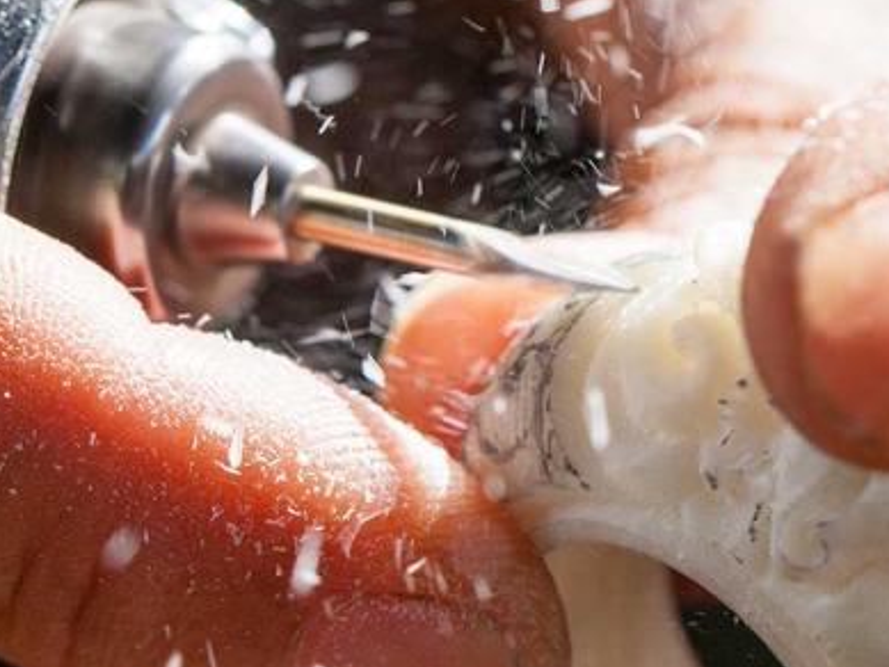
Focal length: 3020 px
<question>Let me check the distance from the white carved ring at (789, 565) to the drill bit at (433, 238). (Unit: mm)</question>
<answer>~26 mm</answer>
